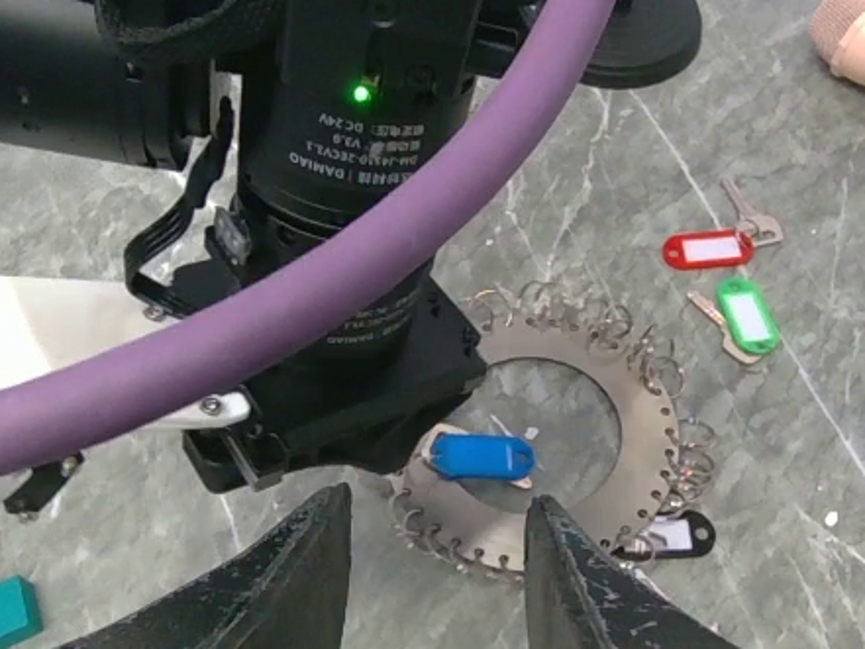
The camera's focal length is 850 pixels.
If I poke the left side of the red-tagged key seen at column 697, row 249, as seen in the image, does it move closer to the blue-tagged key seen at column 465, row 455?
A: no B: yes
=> A
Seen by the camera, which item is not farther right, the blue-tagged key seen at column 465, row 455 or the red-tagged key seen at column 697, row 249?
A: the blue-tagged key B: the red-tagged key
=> A
